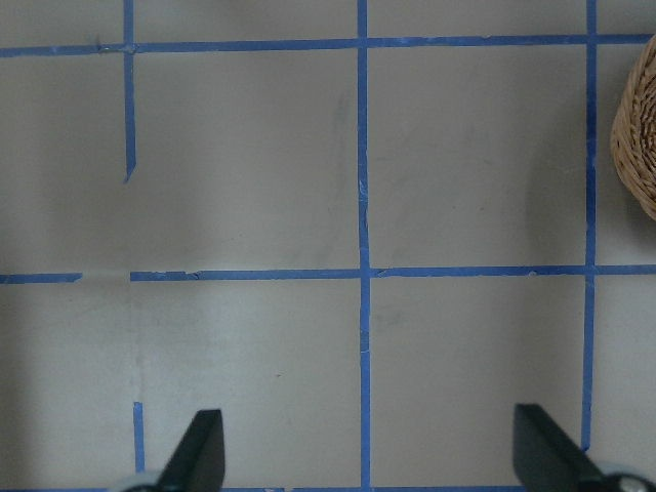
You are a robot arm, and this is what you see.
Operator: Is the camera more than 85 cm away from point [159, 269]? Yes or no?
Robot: No
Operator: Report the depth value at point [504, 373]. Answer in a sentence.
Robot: The distance between the lens and point [504, 373] is 50 cm.
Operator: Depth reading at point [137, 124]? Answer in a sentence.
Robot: The distance between the camera and point [137, 124] comes out to 49 cm.
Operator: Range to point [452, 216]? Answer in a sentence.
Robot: The distance from the camera to point [452, 216] is 49 cm.
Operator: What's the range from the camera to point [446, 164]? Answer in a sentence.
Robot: The camera depth at point [446, 164] is 49 cm.
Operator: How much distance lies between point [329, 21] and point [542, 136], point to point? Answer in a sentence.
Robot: Going straight from point [329, 21] to point [542, 136] covers 25 cm.
